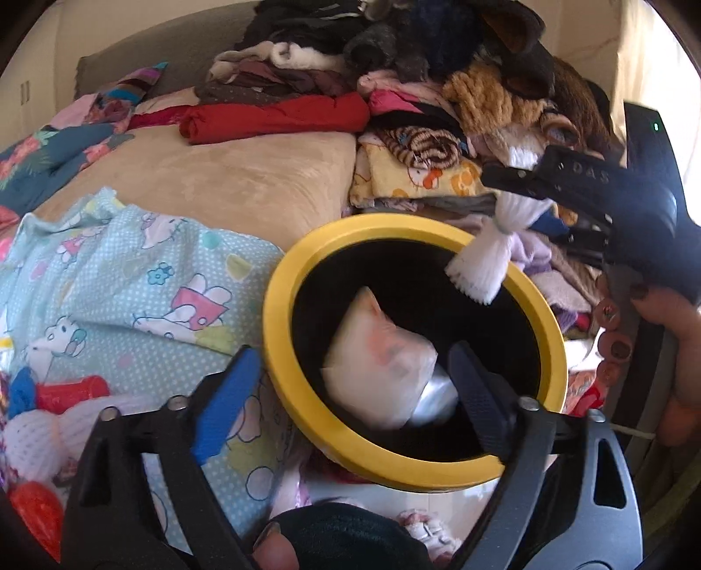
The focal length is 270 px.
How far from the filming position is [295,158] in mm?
473

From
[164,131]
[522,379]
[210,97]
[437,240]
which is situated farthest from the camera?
[164,131]

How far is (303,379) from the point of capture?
5.88 inches

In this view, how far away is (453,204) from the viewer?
0.725 meters

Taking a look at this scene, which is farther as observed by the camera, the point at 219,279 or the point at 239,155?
the point at 239,155

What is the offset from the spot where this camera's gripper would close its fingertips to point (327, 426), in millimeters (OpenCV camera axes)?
(-12, 44, -2)

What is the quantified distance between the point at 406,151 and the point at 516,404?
69.0 cm

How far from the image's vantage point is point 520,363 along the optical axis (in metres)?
0.223

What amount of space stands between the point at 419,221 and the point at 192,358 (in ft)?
0.869

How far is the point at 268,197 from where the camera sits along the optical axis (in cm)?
35.7

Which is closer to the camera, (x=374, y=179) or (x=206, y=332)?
(x=206, y=332)

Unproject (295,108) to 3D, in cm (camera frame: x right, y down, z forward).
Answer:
(-14.3, -44.5, 59.6)

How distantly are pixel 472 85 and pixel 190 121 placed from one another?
0.739m

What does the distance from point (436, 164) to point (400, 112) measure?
18.1 centimetres

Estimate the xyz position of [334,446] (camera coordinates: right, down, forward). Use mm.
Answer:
(-8, 86, 119)

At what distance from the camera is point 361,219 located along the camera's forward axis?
27.9cm

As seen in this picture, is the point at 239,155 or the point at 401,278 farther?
the point at 239,155

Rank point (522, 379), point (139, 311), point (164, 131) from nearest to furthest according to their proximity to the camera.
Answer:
point (139, 311), point (522, 379), point (164, 131)

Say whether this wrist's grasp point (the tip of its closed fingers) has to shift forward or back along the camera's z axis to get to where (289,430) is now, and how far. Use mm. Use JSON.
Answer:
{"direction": "forward", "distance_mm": 66}

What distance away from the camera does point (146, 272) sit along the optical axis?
194 millimetres

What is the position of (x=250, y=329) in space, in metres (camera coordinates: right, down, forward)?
(-0.080, 0.040, 0.202)

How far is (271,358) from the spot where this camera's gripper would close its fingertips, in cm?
5.3

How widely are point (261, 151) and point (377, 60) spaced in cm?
41.2

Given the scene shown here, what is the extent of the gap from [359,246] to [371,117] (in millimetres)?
622

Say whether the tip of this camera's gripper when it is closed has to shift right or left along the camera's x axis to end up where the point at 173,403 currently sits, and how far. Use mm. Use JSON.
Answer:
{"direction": "left", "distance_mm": 57}

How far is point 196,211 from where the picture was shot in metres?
0.316

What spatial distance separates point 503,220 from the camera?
0.605 ft
